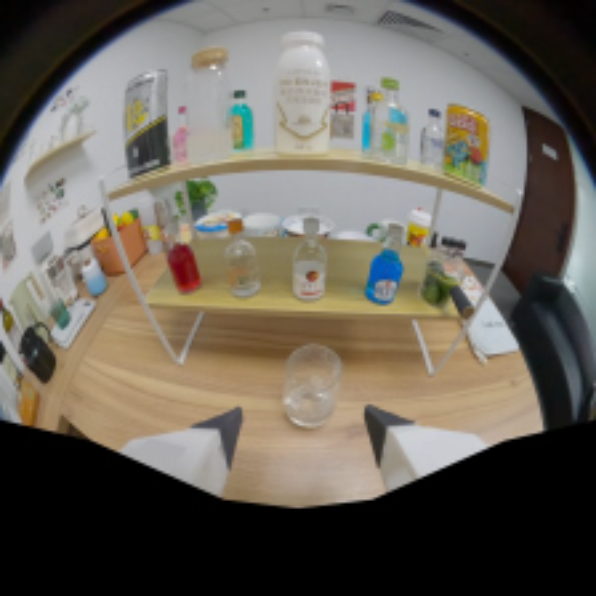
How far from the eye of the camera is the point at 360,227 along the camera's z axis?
2072 mm

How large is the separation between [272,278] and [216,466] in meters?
0.269

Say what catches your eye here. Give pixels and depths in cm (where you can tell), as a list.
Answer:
- wooden table (160, 387): 34.7 cm
- big white jug (301, 94)
- two-tier wooden shelf (312, 304): 28.1 cm

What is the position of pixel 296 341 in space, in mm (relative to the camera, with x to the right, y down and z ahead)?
(-3, 80, 438)

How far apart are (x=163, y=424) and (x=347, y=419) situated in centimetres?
29.8

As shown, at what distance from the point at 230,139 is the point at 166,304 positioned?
0.224 m

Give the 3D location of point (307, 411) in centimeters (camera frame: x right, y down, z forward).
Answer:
(1.1, 13.1, 25.1)

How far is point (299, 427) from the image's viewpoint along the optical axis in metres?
0.311

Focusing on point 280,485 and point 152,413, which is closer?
point 280,485

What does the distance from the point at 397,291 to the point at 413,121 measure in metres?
2.014

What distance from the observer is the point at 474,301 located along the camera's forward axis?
1.630ft

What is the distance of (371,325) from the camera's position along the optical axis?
18.43 inches

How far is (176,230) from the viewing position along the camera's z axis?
0.253m

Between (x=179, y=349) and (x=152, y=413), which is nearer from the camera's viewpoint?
(x=152, y=413)

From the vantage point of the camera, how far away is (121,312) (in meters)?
0.491

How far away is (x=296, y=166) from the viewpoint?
16.8cm

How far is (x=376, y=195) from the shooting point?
185.0 centimetres

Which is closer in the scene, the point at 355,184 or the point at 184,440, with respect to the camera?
the point at 184,440
